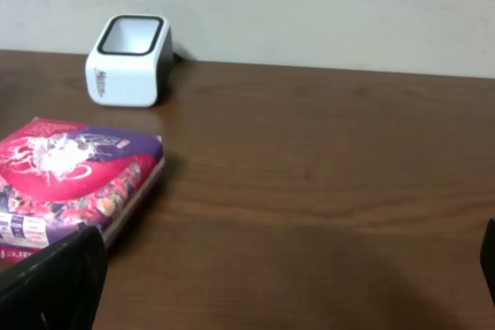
(1) Looking at the image, is the packet at pixel (64, 178) situated on the gripper's left or right? Use a full sentence.
Solution: To reach the packet at pixel (64, 178), the hand has to go left.
(2) How far ahead, along the approach direction, is the packet at pixel (64, 178) from the gripper fingers? Use a full sentence.
Solution: In the pointing direction, the distance still to close between the jaws and the packet at pixel (64, 178) is 16.0 cm.
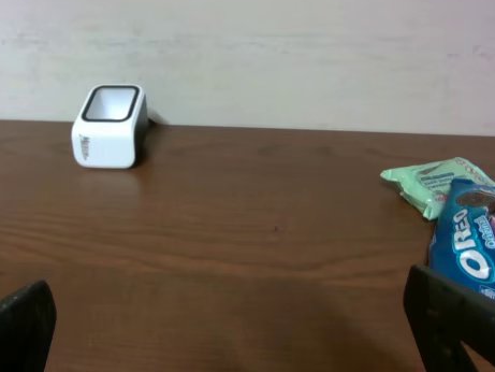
(3) Looking at the image, is the mint-green soft pack at pixel (422, 180) situated on the gripper's left or right? Use a full sentence.
Solution: To reach the mint-green soft pack at pixel (422, 180), the hand has to go right.
(4) How far ahead, along the approach direction, is the mint-green soft pack at pixel (422, 180) from the gripper fingers? Use a full sentence.
Solution: In the pointing direction, the distance still to close between the jaws and the mint-green soft pack at pixel (422, 180) is 30.0 cm.
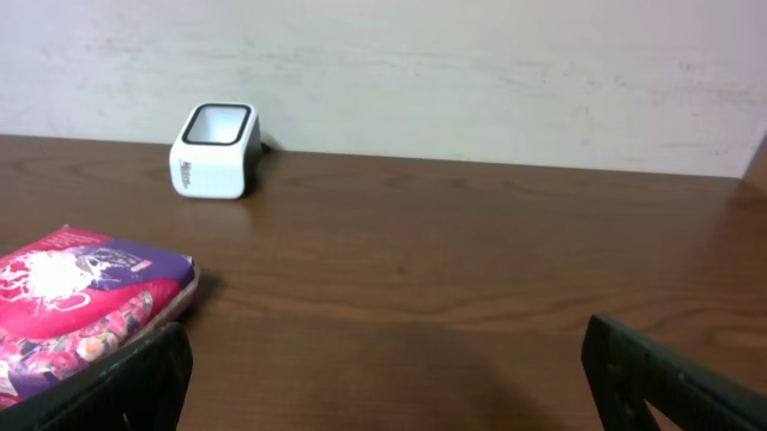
(5) Looking at the image, is the red packet at pixel (94, 286) situated on the gripper's left or right? Use a full sentence.
Solution: To reach the red packet at pixel (94, 286), the hand has to go left.
(6) How far ahead, along the approach direction, is the red packet at pixel (94, 286) from the gripper fingers? Use a full sentence.
Solution: In the pointing direction, the distance still to close between the jaws and the red packet at pixel (94, 286) is 14.4 cm.
